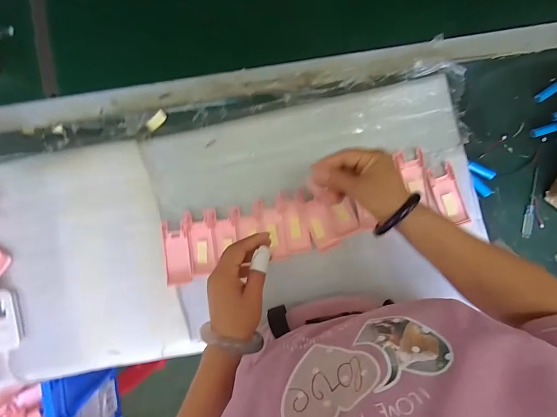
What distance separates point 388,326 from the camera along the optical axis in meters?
0.251

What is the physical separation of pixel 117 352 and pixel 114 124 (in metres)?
0.372

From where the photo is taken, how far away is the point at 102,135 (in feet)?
1.739

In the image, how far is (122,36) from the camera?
24.67 inches

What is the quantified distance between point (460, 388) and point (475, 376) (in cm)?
1.3

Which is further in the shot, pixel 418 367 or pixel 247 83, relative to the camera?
pixel 247 83

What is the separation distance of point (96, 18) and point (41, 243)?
400 mm

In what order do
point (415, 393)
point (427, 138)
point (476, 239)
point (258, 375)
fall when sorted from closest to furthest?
point (415, 393), point (258, 375), point (476, 239), point (427, 138)

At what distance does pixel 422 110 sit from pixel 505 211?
222mm

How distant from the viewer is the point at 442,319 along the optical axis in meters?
0.243

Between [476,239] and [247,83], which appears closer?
[476,239]

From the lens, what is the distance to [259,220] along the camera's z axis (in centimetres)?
51.4

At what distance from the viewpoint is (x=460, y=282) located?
346mm

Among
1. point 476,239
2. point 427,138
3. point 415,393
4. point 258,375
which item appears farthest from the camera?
point 427,138

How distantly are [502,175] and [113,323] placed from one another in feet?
2.271

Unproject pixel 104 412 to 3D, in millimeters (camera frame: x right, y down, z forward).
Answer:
(-407, 480, 751)

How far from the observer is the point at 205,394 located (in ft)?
1.075

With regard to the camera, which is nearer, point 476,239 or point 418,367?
point 418,367

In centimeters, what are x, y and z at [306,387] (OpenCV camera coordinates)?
(2.2, 13.8, 23.7)

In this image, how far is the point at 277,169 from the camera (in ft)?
1.686

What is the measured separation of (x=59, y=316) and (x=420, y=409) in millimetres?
557

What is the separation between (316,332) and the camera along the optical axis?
29.4 centimetres

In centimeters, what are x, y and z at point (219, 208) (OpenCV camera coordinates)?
(-9.4, 0.0, 51.9)
